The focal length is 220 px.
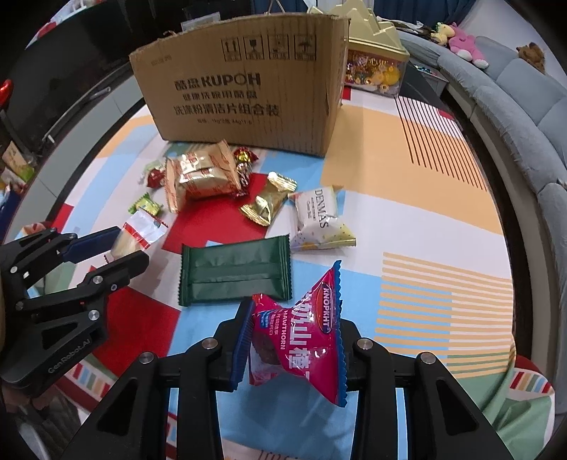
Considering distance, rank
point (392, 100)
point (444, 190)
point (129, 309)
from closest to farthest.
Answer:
1. point (129, 309)
2. point (444, 190)
3. point (392, 100)

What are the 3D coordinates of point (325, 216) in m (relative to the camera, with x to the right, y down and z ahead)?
(0.028, -0.020, 0.155)

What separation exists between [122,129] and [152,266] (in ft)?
1.257

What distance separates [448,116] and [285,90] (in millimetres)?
364

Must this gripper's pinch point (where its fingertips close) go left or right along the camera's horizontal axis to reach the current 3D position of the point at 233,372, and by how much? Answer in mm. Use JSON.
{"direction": "left", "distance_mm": 19}

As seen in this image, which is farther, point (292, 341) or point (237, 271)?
point (237, 271)

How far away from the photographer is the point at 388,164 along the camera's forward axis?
0.219 metres

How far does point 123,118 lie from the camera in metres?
0.902

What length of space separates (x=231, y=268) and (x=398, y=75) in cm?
40.4

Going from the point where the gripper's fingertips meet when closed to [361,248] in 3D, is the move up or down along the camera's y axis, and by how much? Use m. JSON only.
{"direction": "up", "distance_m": 0.033}

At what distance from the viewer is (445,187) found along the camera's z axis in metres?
0.204

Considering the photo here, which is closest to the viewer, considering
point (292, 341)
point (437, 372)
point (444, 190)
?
point (437, 372)

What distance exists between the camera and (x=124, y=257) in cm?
11.8

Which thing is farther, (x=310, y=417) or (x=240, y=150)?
(x=240, y=150)

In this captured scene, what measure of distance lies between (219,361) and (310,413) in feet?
0.334

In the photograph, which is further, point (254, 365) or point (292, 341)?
point (254, 365)

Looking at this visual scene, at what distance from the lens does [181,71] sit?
149 mm

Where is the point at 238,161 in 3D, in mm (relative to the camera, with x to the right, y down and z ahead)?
(-47, -80, 199)

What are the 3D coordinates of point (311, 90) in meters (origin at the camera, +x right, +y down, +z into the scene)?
(0.021, -0.129, 0.150)

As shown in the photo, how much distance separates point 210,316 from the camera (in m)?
0.155

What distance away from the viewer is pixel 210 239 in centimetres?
18.5

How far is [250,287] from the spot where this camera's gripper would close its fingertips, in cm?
3.9

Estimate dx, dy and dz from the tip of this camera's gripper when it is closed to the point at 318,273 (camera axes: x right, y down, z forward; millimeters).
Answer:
(23, -13, 38)

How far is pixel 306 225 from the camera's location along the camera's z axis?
0.515ft

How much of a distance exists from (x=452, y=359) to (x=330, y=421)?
112 mm

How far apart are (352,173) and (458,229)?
0.131 metres

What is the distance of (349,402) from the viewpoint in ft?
0.395
